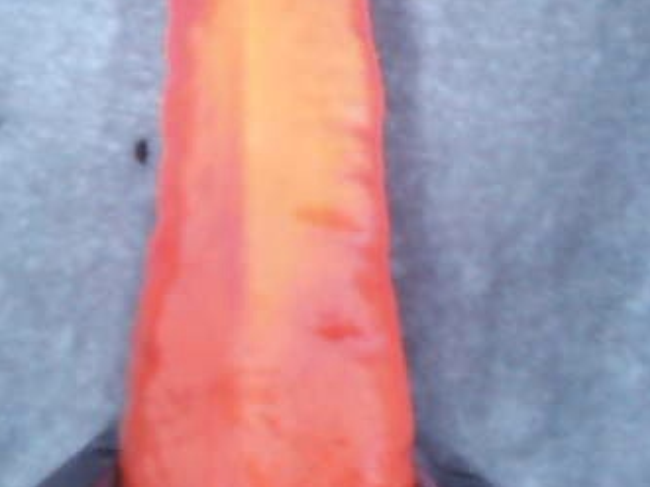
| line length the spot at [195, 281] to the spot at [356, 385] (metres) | 0.02 |
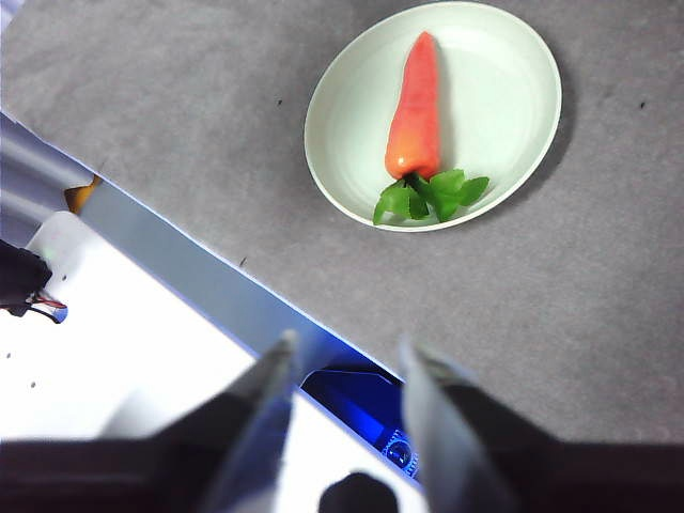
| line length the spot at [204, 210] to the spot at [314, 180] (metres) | 0.12 |
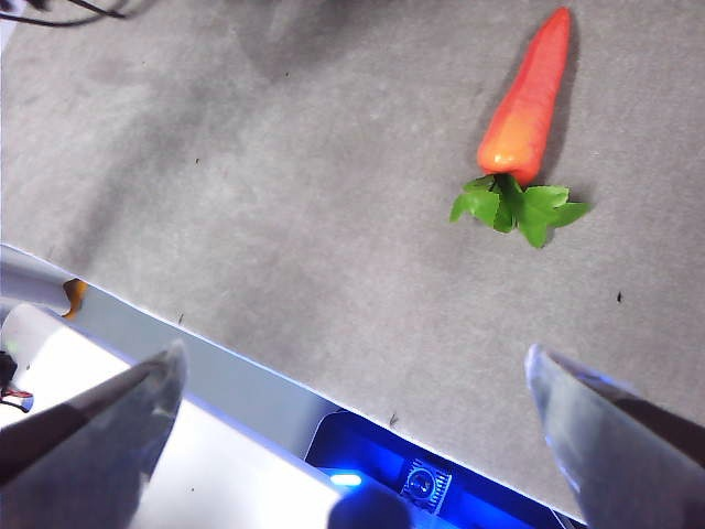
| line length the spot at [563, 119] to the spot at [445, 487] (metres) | 0.71 |
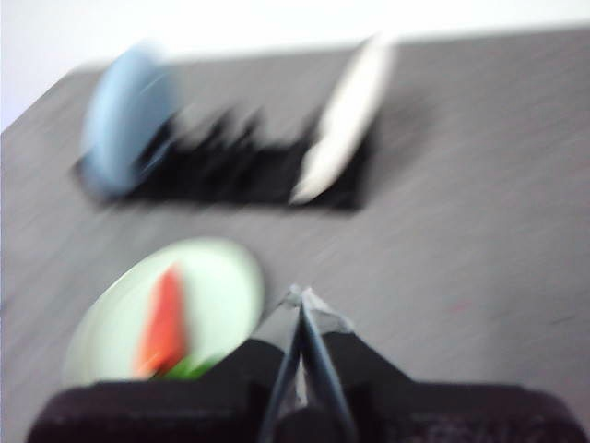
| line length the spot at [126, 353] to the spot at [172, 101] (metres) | 0.34 |
